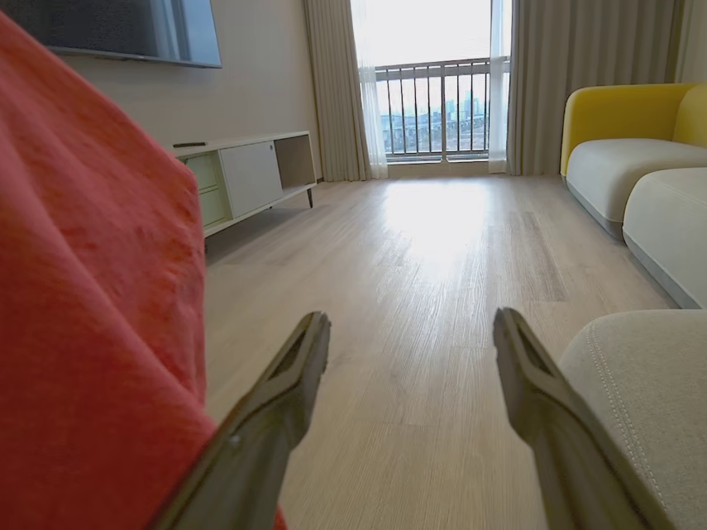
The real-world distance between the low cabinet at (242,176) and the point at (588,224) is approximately 1.67 m.
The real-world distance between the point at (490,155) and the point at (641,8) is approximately 1.47 m.
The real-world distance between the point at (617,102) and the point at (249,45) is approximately 2.28 m.
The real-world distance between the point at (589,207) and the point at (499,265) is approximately 0.77 m.
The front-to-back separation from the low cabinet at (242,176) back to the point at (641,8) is 0.63 m.
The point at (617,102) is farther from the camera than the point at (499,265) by 0.69 m.
